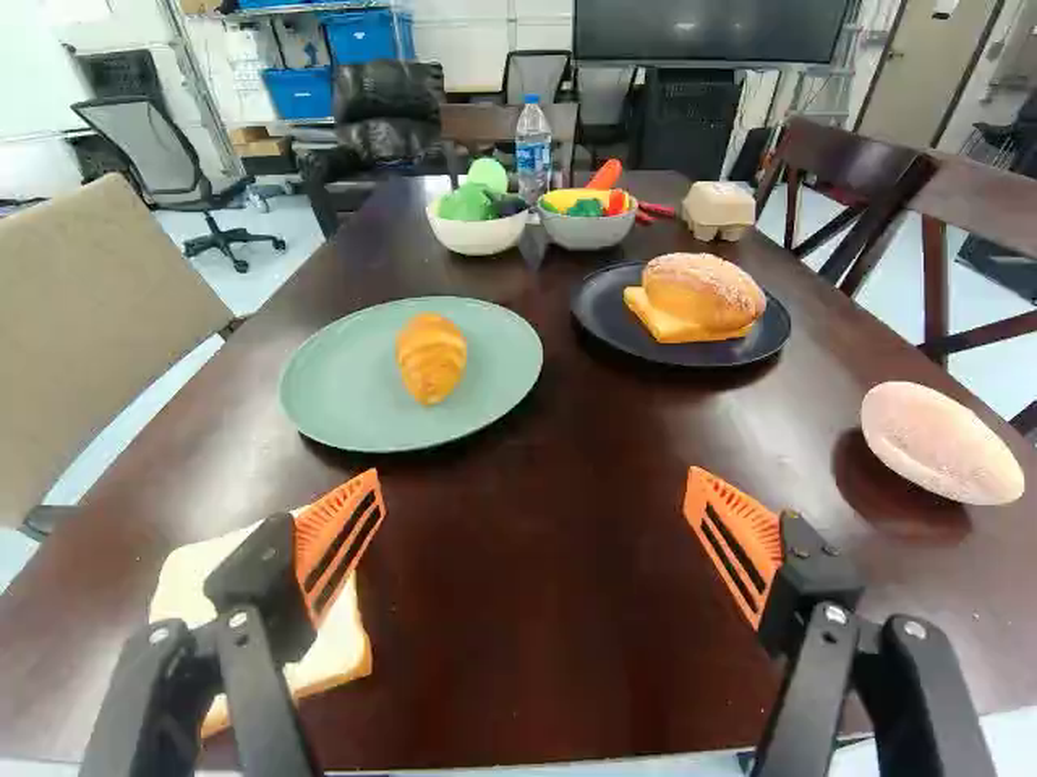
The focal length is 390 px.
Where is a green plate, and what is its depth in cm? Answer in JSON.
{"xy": [347, 400], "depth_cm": 35.0}
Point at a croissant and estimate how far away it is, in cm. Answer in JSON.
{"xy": [430, 343], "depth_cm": 35.8}
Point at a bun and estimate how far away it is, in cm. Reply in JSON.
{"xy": [697, 287], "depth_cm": 39.4}
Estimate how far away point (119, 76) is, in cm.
285.6
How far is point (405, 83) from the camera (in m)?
2.27
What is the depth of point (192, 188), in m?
2.07
